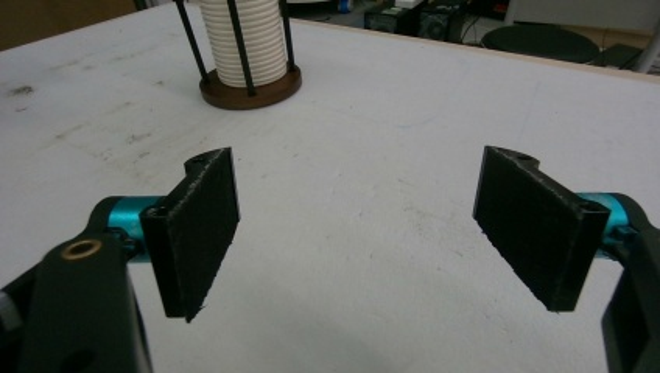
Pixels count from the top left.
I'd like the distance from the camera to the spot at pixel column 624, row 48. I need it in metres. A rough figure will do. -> roughly 1.81 m
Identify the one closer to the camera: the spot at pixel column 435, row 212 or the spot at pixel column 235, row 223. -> the spot at pixel column 235, row 223
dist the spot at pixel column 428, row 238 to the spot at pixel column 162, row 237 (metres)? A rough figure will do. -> roughly 0.16 m
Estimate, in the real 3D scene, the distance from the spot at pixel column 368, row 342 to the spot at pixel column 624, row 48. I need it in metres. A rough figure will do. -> roughly 2.42 m
